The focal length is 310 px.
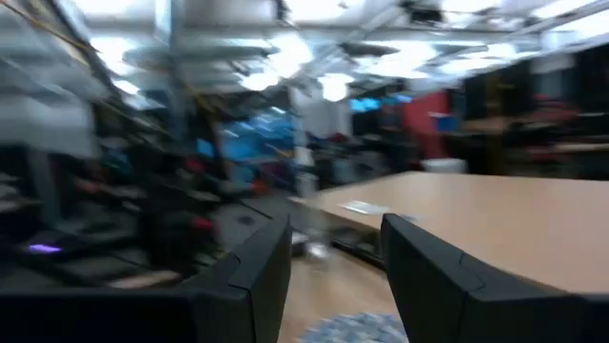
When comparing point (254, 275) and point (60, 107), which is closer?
point (254, 275)

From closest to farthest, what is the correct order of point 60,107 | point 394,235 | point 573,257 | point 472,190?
point 394,235 < point 573,257 < point 472,190 < point 60,107

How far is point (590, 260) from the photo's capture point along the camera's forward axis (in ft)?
1.631

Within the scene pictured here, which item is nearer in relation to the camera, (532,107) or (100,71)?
(532,107)

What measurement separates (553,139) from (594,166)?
0.601 m

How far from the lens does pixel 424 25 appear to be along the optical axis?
14.201 ft

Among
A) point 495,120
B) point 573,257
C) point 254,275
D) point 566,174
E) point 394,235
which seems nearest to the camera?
point 254,275

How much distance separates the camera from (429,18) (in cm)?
421.8

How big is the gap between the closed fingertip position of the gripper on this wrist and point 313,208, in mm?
563

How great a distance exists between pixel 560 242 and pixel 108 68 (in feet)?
15.885

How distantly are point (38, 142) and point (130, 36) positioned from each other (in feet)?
5.501

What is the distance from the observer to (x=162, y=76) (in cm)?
431.7

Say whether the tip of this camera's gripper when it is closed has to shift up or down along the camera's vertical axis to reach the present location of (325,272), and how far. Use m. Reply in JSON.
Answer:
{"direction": "down", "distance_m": 0.197}

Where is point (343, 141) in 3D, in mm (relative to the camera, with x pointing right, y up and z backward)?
(606, 511, -5088)

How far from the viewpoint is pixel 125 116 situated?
405.2cm

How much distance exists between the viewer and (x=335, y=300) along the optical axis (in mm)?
549

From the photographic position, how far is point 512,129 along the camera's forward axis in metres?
2.748

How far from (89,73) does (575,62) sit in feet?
17.107

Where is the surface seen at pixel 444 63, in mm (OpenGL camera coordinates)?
(2272, 1800, -5077)

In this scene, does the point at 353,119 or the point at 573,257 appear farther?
the point at 353,119

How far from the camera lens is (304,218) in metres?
0.675

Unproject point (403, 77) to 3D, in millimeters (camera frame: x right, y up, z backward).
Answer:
(1619, 1586, -5160)

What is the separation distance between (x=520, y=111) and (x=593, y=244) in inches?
105.07

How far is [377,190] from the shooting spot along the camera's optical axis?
1345mm

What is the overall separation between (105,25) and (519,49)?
5.637 m

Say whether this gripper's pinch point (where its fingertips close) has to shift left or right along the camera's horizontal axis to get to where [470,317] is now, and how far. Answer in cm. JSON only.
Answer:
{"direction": "right", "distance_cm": 2.1}

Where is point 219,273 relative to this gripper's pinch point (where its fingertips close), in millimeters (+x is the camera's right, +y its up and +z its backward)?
(-29, -3, 44)
